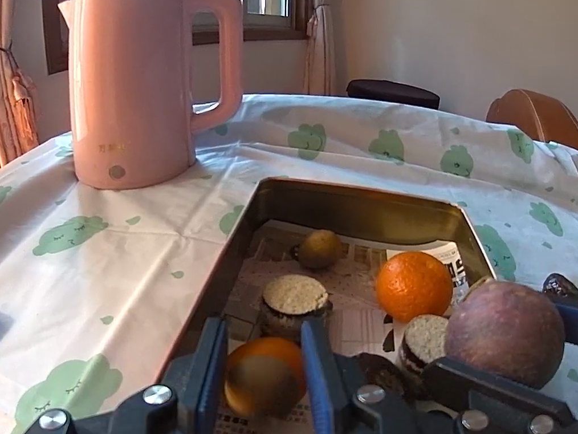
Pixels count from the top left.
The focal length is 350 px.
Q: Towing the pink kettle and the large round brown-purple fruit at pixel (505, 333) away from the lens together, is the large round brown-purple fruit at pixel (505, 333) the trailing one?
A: yes
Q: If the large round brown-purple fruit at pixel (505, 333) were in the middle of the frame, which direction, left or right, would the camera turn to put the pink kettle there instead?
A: left
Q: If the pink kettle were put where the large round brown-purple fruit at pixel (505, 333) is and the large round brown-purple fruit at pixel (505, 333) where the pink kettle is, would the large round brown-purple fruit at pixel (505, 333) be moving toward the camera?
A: no
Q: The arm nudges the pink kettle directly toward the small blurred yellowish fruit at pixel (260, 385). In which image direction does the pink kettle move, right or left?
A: right
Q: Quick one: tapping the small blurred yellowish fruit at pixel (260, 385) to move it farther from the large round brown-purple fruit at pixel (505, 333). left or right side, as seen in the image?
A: right
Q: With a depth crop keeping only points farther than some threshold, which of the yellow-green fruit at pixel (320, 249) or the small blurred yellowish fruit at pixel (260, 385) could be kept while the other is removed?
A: the yellow-green fruit
